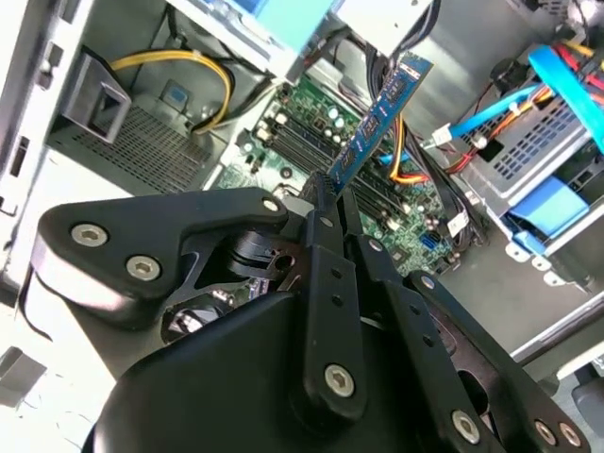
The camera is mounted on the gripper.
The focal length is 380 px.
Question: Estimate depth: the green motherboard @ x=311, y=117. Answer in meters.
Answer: 0.330 meters.

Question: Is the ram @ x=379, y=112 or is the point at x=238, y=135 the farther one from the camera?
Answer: The point at x=238, y=135.

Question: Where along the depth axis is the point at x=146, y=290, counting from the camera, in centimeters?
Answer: 6.9 centimeters.

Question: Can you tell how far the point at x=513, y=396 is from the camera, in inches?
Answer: 3.5 inches.

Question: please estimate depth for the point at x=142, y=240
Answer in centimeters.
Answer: 7.9 centimeters.

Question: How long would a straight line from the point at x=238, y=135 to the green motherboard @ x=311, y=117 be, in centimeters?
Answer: 7.3 centimeters.

